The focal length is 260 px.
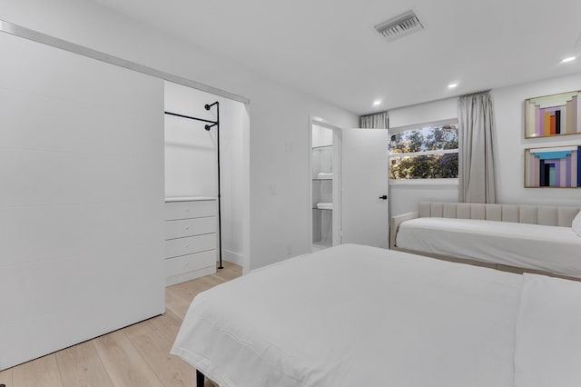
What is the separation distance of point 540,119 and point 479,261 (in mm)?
2042

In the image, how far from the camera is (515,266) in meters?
2.57

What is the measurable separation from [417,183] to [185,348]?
4.14 metres

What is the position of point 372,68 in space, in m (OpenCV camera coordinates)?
(0.91, -1.38, 2.89)

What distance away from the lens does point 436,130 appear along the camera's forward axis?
423 centimetres

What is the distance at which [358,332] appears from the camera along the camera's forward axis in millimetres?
857

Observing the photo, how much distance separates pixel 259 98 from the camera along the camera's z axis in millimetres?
2998

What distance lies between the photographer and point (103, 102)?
6.27 ft

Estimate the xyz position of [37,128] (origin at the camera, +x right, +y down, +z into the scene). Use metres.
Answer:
(-1.59, -0.41, 1.65)

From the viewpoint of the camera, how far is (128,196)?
2033mm

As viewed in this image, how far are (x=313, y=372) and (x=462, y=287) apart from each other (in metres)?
0.93

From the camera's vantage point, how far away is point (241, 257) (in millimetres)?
3678

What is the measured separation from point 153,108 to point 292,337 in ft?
6.91

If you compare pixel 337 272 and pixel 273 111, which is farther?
pixel 273 111

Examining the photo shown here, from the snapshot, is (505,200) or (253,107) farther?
(505,200)

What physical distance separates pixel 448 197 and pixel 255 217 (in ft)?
9.82

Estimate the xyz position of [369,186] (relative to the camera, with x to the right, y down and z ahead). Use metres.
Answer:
(1.30, -0.11, 4.29)

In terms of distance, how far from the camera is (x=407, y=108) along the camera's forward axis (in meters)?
4.36

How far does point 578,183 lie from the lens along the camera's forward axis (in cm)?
306

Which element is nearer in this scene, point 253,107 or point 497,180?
point 253,107

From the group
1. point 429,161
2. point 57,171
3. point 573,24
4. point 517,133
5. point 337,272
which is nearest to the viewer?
point 337,272

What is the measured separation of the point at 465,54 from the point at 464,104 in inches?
55.3

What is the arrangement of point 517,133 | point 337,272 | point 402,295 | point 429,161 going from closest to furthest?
point 402,295
point 337,272
point 517,133
point 429,161
